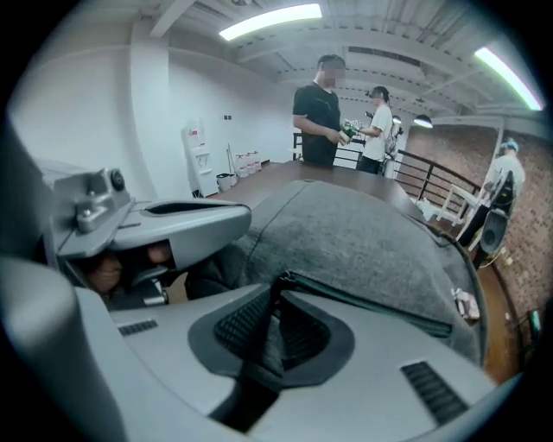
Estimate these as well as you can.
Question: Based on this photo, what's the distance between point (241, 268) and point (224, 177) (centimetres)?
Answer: 246.9 cm

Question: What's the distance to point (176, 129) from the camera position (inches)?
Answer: 58.4 in

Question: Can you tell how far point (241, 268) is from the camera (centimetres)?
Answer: 11.3 cm

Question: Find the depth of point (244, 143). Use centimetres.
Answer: 280.5 cm

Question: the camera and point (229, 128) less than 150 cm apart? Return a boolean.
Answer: False

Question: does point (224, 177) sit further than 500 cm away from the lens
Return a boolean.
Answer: False

